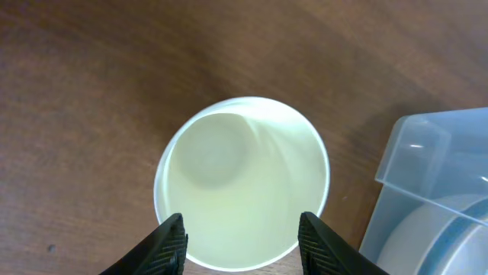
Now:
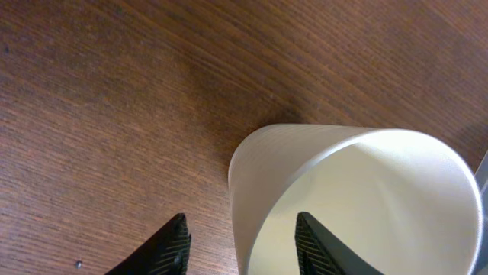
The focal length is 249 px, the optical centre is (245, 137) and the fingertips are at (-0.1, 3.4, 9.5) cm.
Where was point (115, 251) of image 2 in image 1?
[84, 235]
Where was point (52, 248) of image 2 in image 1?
[27, 236]
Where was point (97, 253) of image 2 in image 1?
[68, 238]
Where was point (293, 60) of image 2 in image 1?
[222, 70]
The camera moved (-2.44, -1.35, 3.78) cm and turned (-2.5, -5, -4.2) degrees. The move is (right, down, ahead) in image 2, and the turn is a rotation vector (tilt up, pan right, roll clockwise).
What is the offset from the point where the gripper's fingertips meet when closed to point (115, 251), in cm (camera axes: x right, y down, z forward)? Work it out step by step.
Same point in image 1: (84, 235)
Lens distortion: small
Without the rotation = (84, 235) rotated by (2.5, 5, 4.2) degrees = (109, 208)
Parallax in y = 208 − 251 = -43 px
Pixels from centre = 208 − 137 = 71 px
Depth = (focal length × move down − pixels from centre × move ahead) ÷ parallax = (249 × (-1.35) − 71 × 3.78) ÷ (-43) = (-336.15 − 268.38) ÷ (-43) = -604.53 ÷ (-43) = 14.1 cm
Right of the camera = (x − centre x) × depth ÷ focal length = (115 − 245) × 14.1 ÷ 249 = -7.4 cm
Down from the camera = (y − centre y) × depth ÷ focal length = (251 − 137) × 14.1 ÷ 249 = 6.5 cm
Offset = (right, down, depth) − fingertips = (-7.4, 6.5, 14.1) − (-0.1, 3.4, 9.5) = (-7.3, 3.1, 4.6) cm
Between the fingers? no
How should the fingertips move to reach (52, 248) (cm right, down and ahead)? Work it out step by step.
Same point in image 1: (27, 236)
Lens distortion: small
Without the rotation = (27, 236) rotated by (2.5, 5, 4.2) degrees = (60, 203)
Parallax in y = 203 − 248 = -45 px
Pixels from centre = 203 − 137 = 66 px
Depth = (focal length × move down − pixels from centre × move ahead) ÷ parallax = (249 × (-1.35) − 66 × 3.78) ÷ (-45) = (-336.15 − 249.48) ÷ (-45) = -585.63 ÷ (-45) = 13.0 cm
Right of the camera ≈ -10.2 cm
Down from the camera ≈ 5.9 cm
Offset = (right, down, depth) − fingertips = (-10.2, 5.9, 13.0) − (-0.1, 3.4, 9.5) = (-10.1, 2.5, 3.5) cm
Between the fingers? no
